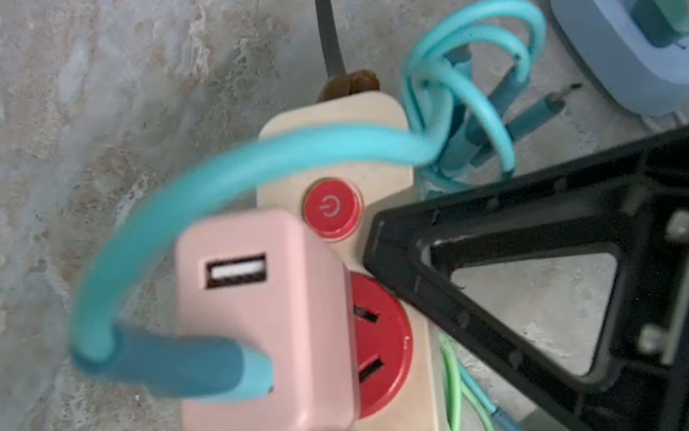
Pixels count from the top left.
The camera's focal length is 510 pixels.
Prompt: Estimate the distance between the camera and the point at (50, 209).
Response: 26.1 cm.

Prompt: Give me the difference in range between the point at (105, 11) and the point at (610, 334), the first being farther.
Response: 19.7 cm.

Prompt: Could you figure out which of the point at (268, 110) and the point at (231, 356) is farther away?
Response: The point at (268, 110).

Prompt: Distance of the point at (50, 209) relative to the point at (268, 110)?
Response: 12.1 cm.

Prompt: At what distance from the camera does the point at (119, 102) appear?
Response: 28.2 cm.

Prompt: Give the depth of the point at (30, 168) relative to the camera.
Response: 26.8 cm.

Prompt: Kindly provide the distance between the point at (610, 334) and the point at (119, 102).
Response: 26.1 cm.

